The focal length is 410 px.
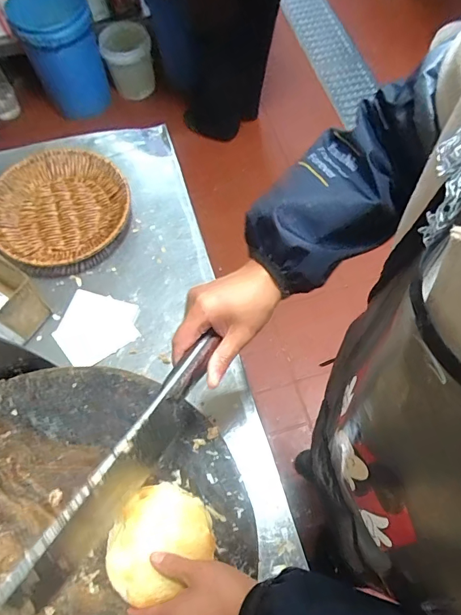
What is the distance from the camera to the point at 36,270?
67.1 centimetres

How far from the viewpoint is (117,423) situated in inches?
19.06

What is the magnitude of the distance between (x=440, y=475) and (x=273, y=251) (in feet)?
0.718

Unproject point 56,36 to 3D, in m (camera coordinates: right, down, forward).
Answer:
(-0.658, -1.008, 1.850)

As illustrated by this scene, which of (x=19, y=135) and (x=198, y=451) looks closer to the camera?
(x=198, y=451)

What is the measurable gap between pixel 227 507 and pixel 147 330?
290mm

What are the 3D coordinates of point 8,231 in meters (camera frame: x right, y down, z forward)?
(-0.342, -0.108, 0.692)

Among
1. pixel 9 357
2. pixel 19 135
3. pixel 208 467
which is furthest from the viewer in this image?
pixel 19 135

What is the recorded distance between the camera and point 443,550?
8.97 inches

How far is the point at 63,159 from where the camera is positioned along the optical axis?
74.4cm

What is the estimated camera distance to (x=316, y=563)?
42.58 inches

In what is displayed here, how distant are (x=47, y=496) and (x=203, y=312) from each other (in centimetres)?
29.0

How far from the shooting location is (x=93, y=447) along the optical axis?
470 millimetres

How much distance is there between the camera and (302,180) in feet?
1.222

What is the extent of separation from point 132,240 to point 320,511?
0.969 m

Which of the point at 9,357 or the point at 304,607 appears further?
the point at 9,357

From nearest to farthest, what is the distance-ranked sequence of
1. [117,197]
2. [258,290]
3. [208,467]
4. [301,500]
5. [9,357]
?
[258,290] → [208,467] → [9,357] → [117,197] → [301,500]

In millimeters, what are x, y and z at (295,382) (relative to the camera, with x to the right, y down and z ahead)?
(226, 263, 1381)

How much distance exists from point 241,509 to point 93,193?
1.821 feet

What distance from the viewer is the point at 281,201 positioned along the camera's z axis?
0.360m

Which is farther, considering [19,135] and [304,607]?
[19,135]

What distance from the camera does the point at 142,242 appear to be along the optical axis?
0.694 metres

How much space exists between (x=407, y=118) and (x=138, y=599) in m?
0.475
